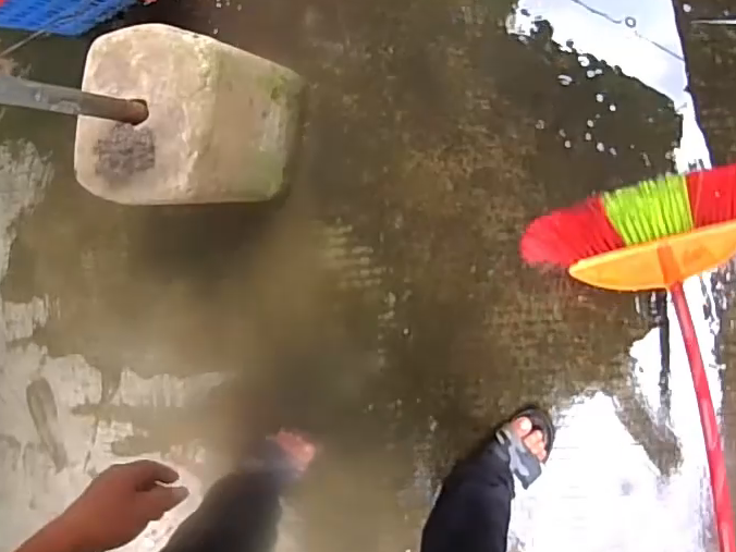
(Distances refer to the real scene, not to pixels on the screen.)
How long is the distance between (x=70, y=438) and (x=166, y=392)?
0.304m

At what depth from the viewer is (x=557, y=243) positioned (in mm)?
1027

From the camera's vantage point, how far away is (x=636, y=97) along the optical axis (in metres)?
0.990

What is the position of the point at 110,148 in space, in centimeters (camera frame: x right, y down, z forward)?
(-33.9, -17.5, 83.3)

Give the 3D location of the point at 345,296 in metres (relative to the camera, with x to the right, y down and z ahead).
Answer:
(-0.039, 0.035, 1.162)

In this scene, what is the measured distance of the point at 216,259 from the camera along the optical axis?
123.6 centimetres

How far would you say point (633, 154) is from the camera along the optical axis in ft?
3.270

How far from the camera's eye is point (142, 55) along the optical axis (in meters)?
0.863

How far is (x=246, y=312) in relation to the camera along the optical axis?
1227mm

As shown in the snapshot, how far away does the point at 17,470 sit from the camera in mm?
1446

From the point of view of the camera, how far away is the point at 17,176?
1.344 meters

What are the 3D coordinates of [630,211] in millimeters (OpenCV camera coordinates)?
(414, -105, 993)

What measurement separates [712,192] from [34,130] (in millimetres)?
1336

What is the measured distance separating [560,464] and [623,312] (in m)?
0.312

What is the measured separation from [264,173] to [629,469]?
83.7 cm

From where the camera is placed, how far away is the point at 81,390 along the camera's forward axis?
4.415 feet
